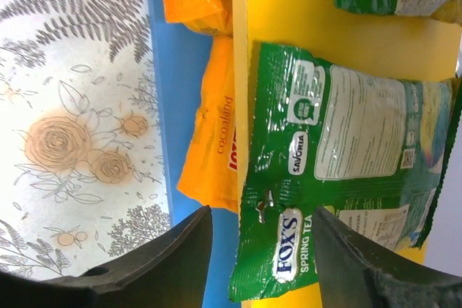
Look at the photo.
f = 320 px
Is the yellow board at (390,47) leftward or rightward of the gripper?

I'm going with right.

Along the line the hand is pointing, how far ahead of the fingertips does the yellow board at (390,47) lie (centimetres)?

The yellow board at (390,47): 10.4 centimetres.

